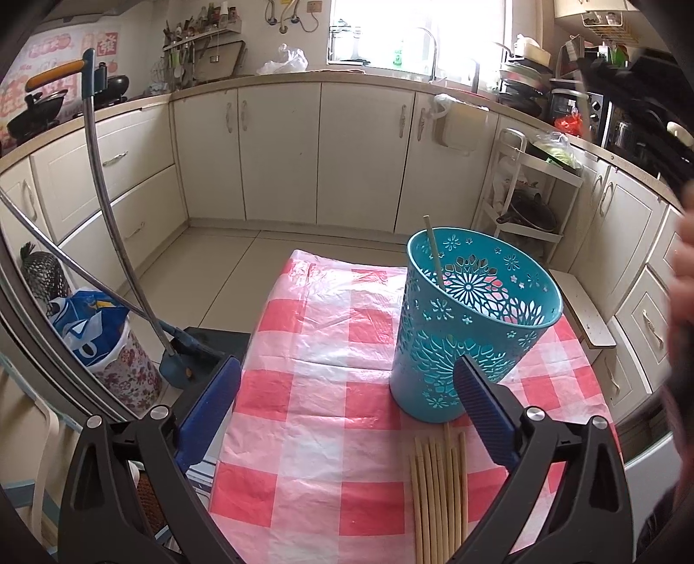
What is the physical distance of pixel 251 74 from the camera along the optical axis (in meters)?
1.155

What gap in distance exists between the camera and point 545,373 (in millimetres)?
281

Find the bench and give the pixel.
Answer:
(330, 347)

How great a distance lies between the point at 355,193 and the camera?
1149 millimetres

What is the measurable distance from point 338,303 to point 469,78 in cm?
162.4

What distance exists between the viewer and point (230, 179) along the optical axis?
3.727ft

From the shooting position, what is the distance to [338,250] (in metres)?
1.247

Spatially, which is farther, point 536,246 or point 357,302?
point 536,246

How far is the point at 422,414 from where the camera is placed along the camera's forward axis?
235mm

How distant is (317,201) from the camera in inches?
46.95

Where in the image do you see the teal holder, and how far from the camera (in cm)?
[473,321], 14.7 cm

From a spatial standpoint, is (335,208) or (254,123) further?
(335,208)

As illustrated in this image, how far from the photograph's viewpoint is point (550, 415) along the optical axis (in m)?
0.232

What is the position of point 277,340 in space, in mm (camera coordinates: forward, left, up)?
(303, 80, -69)

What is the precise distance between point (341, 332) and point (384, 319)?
0.062 meters

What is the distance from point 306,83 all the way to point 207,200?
76.8cm

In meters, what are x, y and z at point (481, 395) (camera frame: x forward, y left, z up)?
(0.083, -0.050, -0.042)

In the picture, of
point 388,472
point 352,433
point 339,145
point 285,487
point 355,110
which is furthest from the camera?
point 339,145

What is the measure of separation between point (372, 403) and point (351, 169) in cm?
102.3
